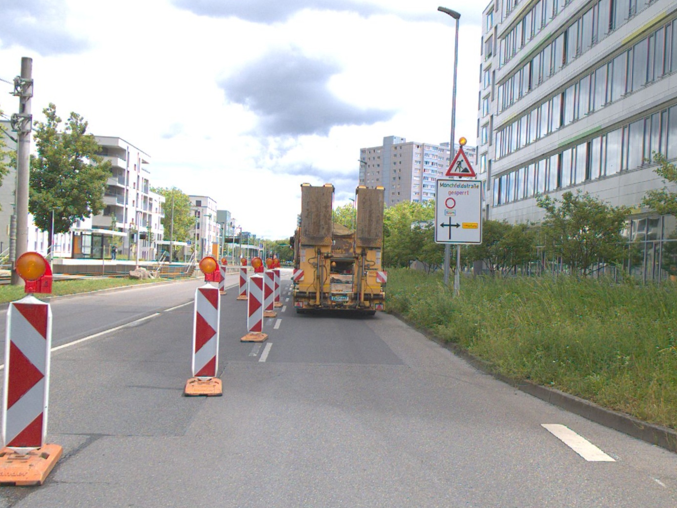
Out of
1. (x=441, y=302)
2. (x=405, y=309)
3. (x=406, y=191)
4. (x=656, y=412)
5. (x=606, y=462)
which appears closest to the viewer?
(x=606, y=462)

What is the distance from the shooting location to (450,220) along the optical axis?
20.5 m

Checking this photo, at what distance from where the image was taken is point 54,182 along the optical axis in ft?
238

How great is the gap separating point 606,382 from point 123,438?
4.96 meters

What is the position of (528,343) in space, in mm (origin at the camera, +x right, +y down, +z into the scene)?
(2508, 1130, 10369)

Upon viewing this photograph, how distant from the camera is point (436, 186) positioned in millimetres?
20252

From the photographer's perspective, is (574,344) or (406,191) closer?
(574,344)

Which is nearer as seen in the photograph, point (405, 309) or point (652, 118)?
point (405, 309)

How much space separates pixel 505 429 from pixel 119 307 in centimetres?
1796

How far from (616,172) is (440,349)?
24.2 m

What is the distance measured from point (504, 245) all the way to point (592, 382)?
21817 mm

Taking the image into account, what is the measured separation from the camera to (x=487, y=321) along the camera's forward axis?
1338 centimetres

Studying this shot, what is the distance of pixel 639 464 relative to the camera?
611 cm

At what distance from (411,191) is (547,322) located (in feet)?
31.3

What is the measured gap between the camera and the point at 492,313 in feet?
44.5

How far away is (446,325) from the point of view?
1552cm

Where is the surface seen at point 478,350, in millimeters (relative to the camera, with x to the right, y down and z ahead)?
(2286, 1499, 12863)

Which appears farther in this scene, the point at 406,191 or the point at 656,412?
the point at 406,191

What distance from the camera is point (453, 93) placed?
22.7 m

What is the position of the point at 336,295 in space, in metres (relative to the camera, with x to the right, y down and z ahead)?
(-0.06, 1.05, 21.40)

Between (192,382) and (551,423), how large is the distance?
4237mm

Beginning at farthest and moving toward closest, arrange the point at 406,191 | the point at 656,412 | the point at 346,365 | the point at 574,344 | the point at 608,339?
1. the point at 406,191
2. the point at 346,365
3. the point at 574,344
4. the point at 608,339
5. the point at 656,412

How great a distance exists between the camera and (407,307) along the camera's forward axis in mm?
22122
